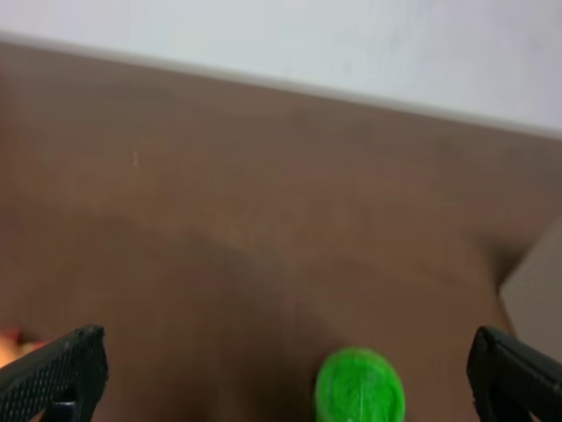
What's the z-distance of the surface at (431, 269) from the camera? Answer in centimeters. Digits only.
32.9
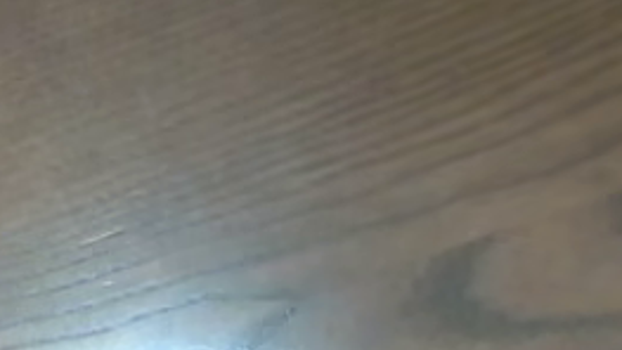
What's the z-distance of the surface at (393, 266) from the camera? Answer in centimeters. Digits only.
29.2
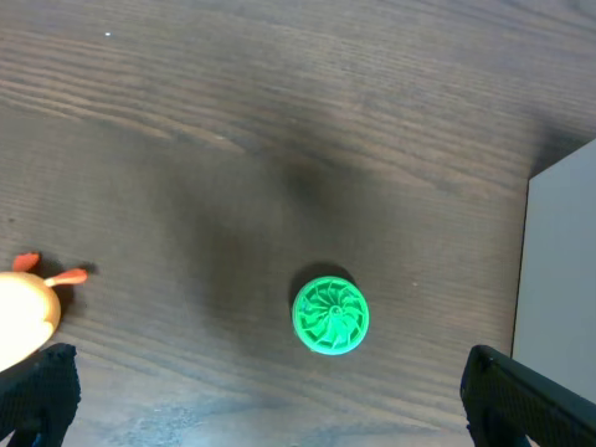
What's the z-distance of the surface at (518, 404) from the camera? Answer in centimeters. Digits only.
7.4
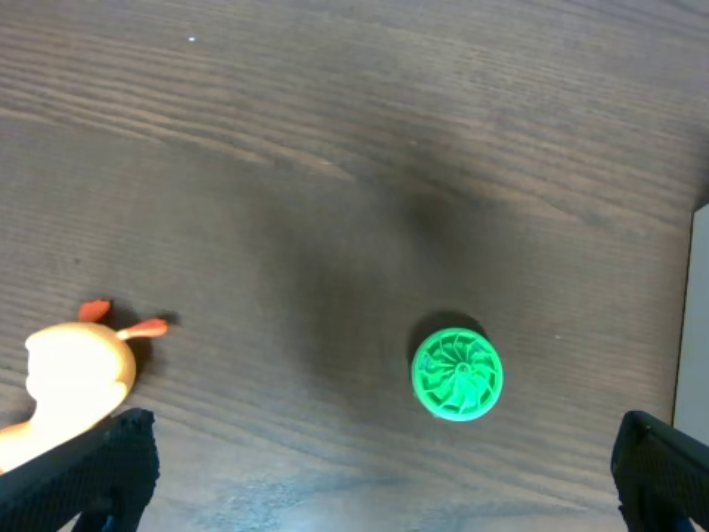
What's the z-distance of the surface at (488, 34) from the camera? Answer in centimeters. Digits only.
37.7
